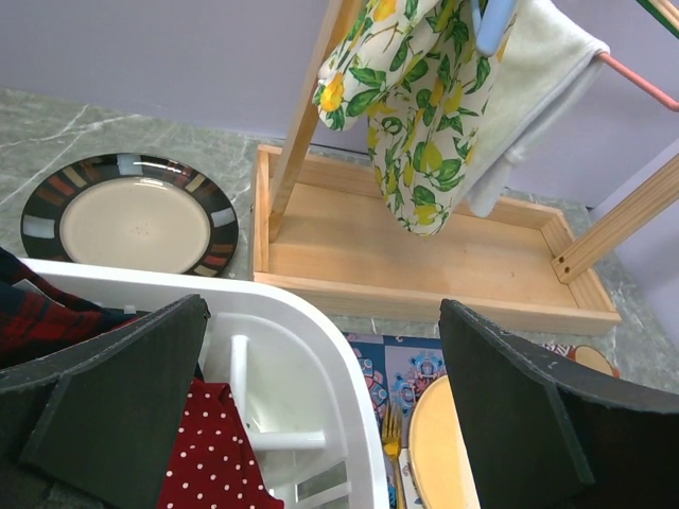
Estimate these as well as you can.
1. Are my fingertips within 9 cm of the basket located at column 318, row 350? Answer yes or no.
No.
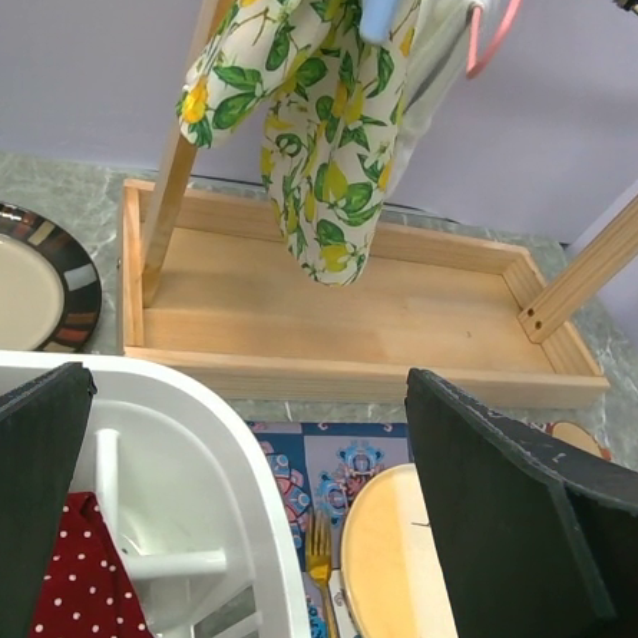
2. Are my fingertips within 10 cm of the white basket located at column 228, row 466? Answer yes or no.
No.
